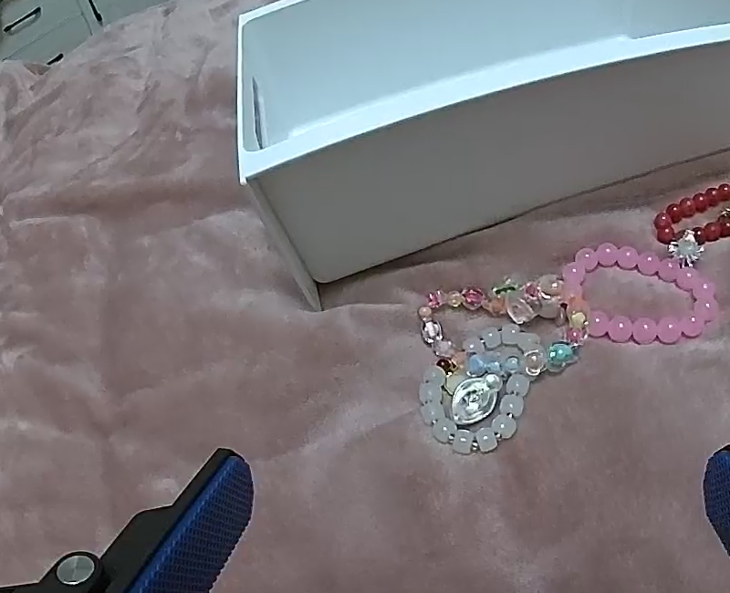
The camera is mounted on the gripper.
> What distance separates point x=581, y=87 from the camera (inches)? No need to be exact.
Looks like 9 inches.
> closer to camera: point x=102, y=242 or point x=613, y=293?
Going with point x=613, y=293.
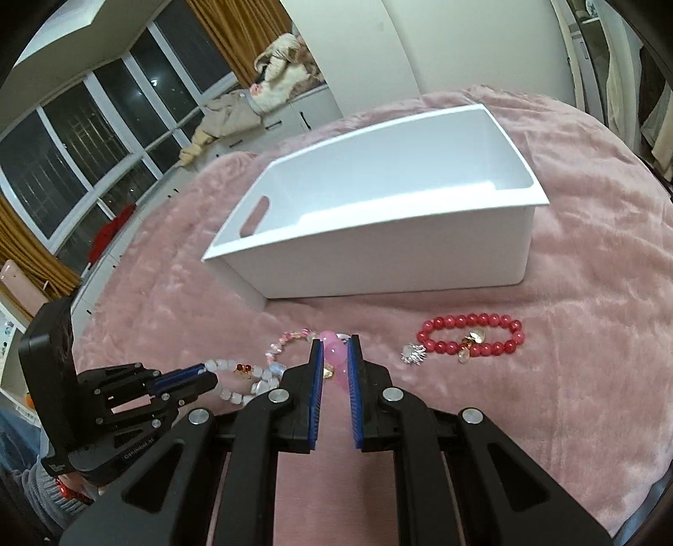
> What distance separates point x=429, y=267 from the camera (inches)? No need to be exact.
Looks like 7 inches.
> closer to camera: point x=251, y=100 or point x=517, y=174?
Going with point x=517, y=174.
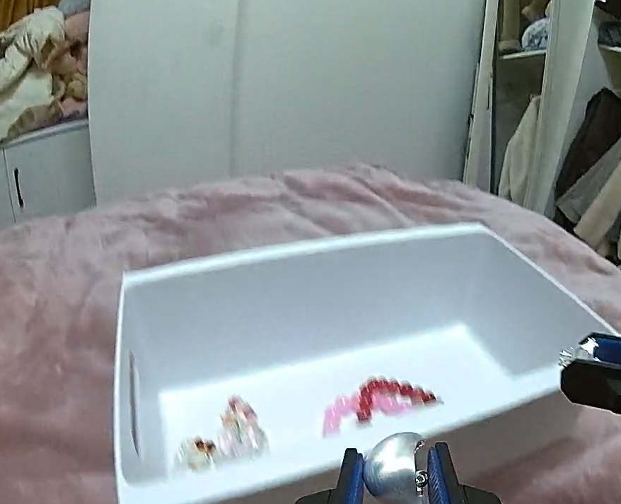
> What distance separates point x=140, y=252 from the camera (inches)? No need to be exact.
Looks like 19 inches.
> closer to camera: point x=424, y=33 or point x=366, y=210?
Going with point x=366, y=210.
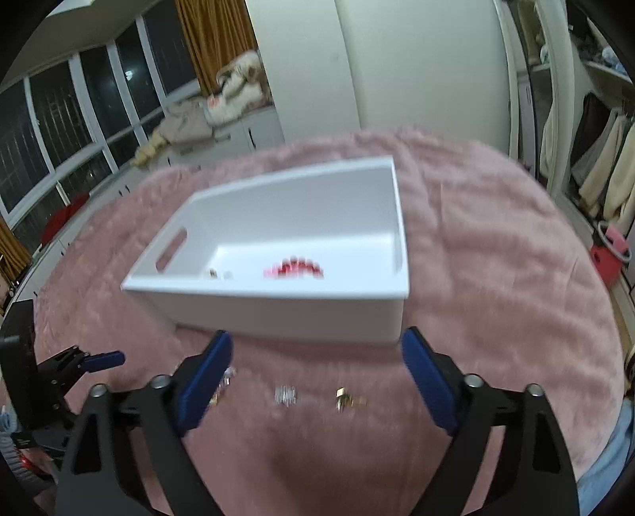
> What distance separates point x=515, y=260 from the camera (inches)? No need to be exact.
Looks like 8 inches.
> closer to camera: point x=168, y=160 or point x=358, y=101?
Going with point x=358, y=101.
